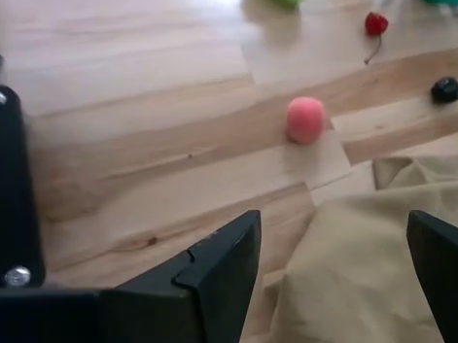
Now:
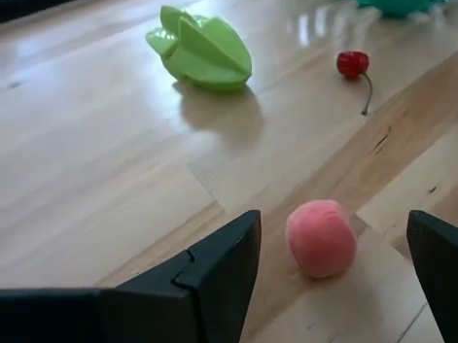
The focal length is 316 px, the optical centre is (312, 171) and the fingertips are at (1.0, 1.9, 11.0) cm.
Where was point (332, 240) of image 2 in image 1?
[310, 121]
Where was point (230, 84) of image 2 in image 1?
out of view
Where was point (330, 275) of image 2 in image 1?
[300, 140]
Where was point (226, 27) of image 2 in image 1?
out of view
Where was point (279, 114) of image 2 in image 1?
[313, 36]
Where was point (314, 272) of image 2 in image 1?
[293, 135]
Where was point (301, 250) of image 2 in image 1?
[292, 120]
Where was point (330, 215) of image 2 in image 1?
[316, 108]
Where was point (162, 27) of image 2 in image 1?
out of view
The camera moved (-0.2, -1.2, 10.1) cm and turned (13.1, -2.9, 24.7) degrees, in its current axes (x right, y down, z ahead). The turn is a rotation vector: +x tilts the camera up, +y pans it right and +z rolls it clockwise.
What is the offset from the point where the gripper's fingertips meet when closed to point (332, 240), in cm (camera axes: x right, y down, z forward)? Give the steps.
Same point in image 1: (310, 121)
Lens distortion: small
With the camera's turn undone = (310, 121) rotated by (-13.1, 2.9, -24.7) degrees = (320, 193)
Parallax in y = 193 − 240 = -47 px
Pixels from centre = 193 − 171 = 22 px
Depth = (focal length × move down − pixels from centre × move ahead) / parallax = (316 × (-1.2) − 22 × 10.1) / (-47) = (-379.2 − 222.2) / (-47) = -601.4 / (-47) = 12.8 cm
Right of the camera = (x − centre x) × depth / focal length = (332 − 312) × 12.8 / 316 = 0.8 cm
Down from the camera = (y − centre y) × depth / focal length = (240 − 171) × 12.8 / 316 = 2.8 cm
Offset = (right, down, depth) − fingertips = (0.8, 2.8, 12.8) − (1.0, 1.9, 11.0) = (-0.2, 0.9, 1.8) cm
Between the fingers? maybe
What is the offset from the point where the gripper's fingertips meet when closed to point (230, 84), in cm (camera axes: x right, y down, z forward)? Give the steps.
Same point in image 1: out of view, so can't triangulate
Estimated depth ≈ 20.2 cm
Right of the camera = (x − centre x) × depth / focal length = (230 − 312) × 20.2 / 316 = -5.2 cm
Down from the camera = (y − centre y) × depth / focal length = (84 − 171) × 20.2 / 316 = -5.6 cm
Offset = (right, down, depth) − fingertips = (-5.2, -5.6, 20.2) − (1.0, 1.9, 11.0) = (-6.2, -7.5, 9.2) cm
Between the fingers? no
